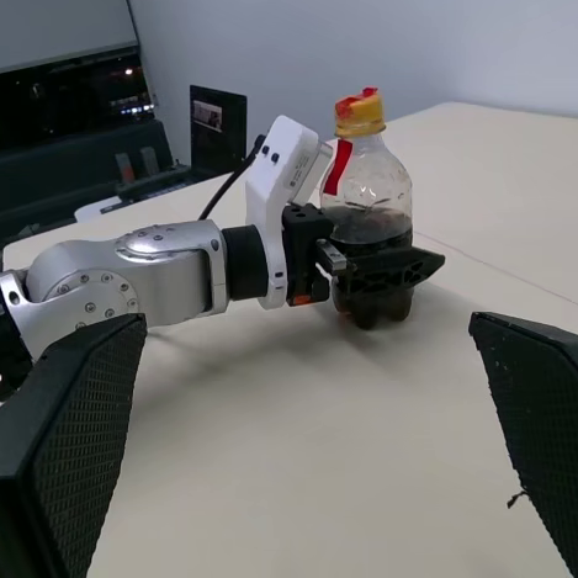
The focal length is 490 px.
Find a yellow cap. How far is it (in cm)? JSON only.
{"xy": [358, 112], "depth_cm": 29.7}
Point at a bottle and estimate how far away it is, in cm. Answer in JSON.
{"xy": [366, 196], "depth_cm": 31.7}
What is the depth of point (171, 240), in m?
0.29
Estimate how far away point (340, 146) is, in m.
0.32
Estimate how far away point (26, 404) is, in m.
0.06
